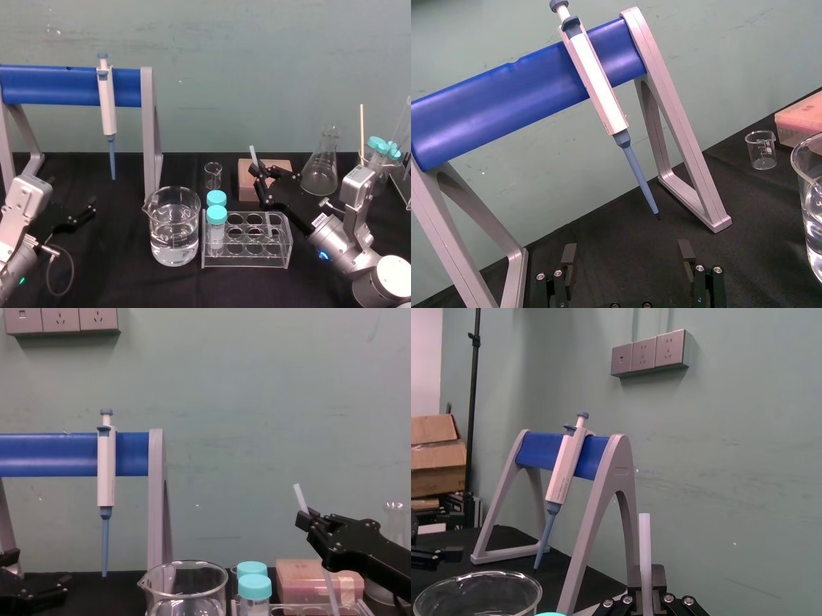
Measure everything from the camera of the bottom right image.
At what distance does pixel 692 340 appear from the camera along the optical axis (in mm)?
750

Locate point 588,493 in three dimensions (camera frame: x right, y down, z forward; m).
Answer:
(-0.100, 0.113, 1.025)

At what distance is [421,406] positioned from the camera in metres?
2.33

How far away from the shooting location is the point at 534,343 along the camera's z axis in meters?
1.32

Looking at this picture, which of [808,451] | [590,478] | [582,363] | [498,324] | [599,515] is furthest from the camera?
[498,324]

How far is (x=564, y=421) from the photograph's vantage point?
1136mm

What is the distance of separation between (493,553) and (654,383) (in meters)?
0.60

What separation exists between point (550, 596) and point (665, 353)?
638mm

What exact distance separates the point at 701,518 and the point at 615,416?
1.413 feet

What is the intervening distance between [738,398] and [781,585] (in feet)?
1.38

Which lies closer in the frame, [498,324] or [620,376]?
[620,376]

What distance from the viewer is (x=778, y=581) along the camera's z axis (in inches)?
22.86

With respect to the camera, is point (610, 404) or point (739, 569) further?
point (610, 404)

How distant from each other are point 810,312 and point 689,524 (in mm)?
534

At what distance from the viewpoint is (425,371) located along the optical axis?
7.583 feet

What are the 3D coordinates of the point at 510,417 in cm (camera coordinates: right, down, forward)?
(-53.4, -22.5, 146.9)

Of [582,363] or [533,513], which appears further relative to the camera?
[533,513]

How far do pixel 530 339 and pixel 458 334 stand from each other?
108.6cm

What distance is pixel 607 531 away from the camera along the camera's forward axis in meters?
0.94

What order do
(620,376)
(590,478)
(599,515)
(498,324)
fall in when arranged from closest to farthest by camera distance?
1. (599,515)
2. (590,478)
3. (620,376)
4. (498,324)

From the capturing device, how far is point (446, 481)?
172.5 cm

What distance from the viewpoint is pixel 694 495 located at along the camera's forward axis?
2.387 ft

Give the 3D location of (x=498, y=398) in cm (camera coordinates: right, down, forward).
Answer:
(-63.9, -33.9, 157.7)
